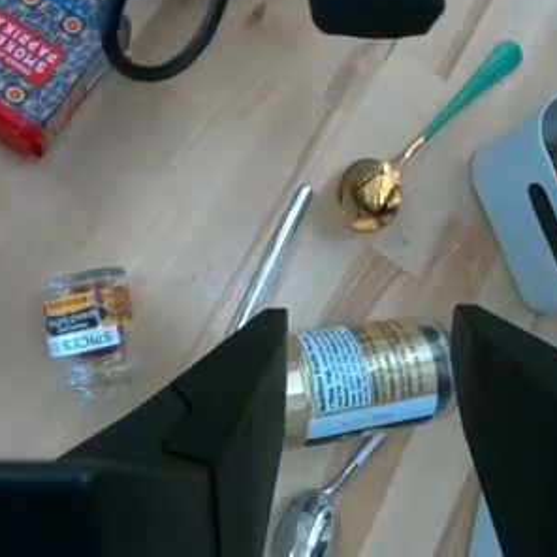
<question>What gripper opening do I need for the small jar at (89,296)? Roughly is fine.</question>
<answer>4 cm</answer>
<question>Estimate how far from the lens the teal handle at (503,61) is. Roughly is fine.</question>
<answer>43 cm</answer>
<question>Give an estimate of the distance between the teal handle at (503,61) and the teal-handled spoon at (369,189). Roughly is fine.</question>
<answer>16 cm</answer>
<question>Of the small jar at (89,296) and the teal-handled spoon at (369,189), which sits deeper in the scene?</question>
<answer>The teal-handled spoon</answer>
